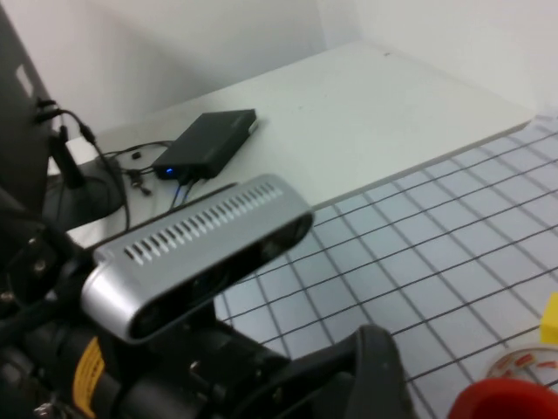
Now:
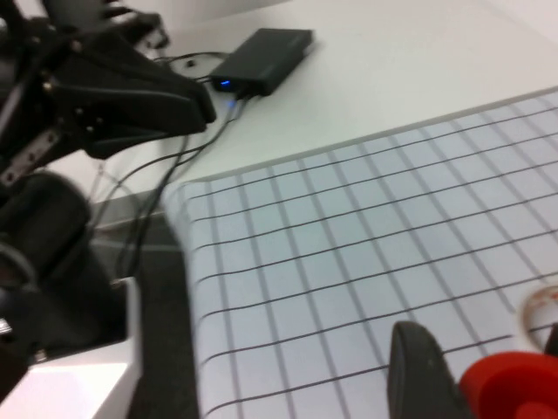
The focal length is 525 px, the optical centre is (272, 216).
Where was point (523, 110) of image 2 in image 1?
[464, 162]
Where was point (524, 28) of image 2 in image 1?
[458, 81]
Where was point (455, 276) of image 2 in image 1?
[412, 351]
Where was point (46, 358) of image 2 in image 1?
out of view
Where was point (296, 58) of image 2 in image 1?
[242, 138]
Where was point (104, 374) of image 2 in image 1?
out of view
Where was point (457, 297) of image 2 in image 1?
[416, 376]
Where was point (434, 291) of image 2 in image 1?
hidden
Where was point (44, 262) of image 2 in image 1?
out of view
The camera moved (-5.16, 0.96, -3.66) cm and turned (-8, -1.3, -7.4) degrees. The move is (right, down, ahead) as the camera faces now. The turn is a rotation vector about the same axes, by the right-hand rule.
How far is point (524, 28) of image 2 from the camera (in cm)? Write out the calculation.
Match in image 1: (458, 81)
Lens distortion: small
Without the rotation = (458, 81) rotated by (8, 1.3, 7.4) degrees = (502, 26)
Shift in x = 502 − 524 = -22 px
Pixels from centre = 502 − 272 = 230 px
Depth = (focal length × move right − pixels from centre × move ahead) / shift = (525 × (-5.16) − 230 × (-3.66)) / (-22) = (-2709 − (-841.8)) / (-22) = -1867.2 / (-22) = 84.9 cm
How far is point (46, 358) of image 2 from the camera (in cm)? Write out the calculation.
Match in image 1: out of view, so can't triangulate
Depth ≈ 50.2 cm
